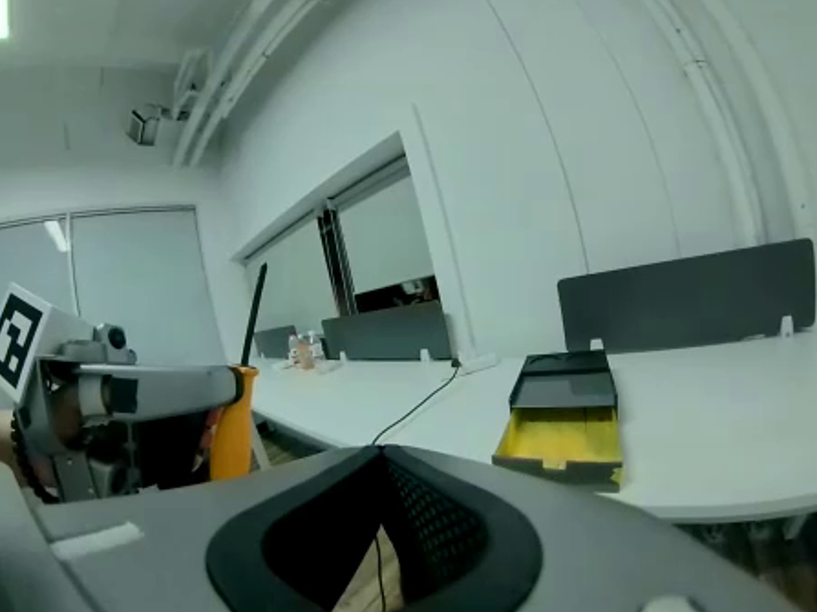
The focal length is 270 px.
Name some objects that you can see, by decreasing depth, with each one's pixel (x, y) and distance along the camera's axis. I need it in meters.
- gray desk divider: [273, 342], 2.123 m
- window: [368, 251], 1.624 m
- gray desk divider: [395, 333], 1.237 m
- black and yellow box: [562, 426], 0.460 m
- orange container: [233, 437], 0.159 m

